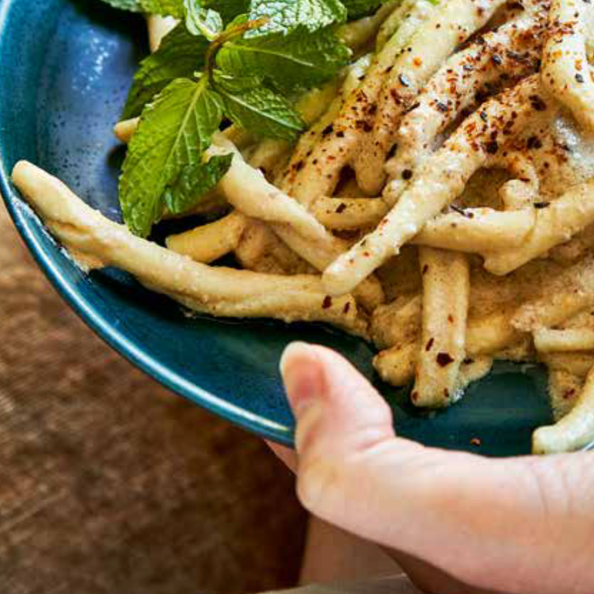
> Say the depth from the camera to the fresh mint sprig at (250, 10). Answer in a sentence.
The distance from the camera to the fresh mint sprig at (250, 10) is 0.407 metres.
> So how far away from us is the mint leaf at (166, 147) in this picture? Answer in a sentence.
The distance from the camera to the mint leaf at (166, 147) comes out to 0.405 metres.
